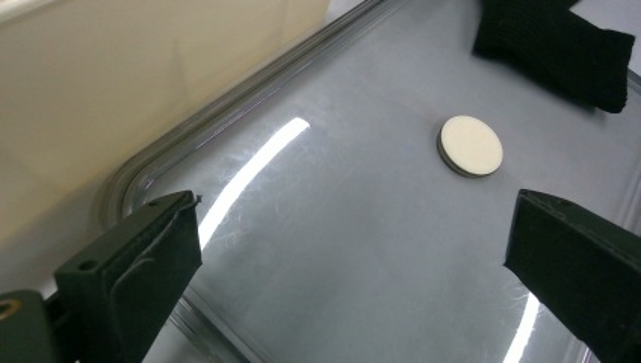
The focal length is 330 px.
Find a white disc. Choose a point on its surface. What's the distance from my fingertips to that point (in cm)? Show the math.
Where the fingertips would meet: at (348, 203), depth ≈ 11.4 cm
White disc: at (470, 144), depth ≈ 17.2 cm
Ahead = object depth − fingertip depth = 17.2 − 11.4 = 5.8 cm
Right of the fingertips ≈ 6.9 cm
Down from the fingertips ≈ -2.7 cm
Straight-line distance = √(ahead² + right² + down²) = √(5.8² + 6.9² + (-2.7)²) = 9.4 cm
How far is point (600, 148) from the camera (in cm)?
19.7
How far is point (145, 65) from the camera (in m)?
0.108
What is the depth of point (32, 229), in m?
0.118
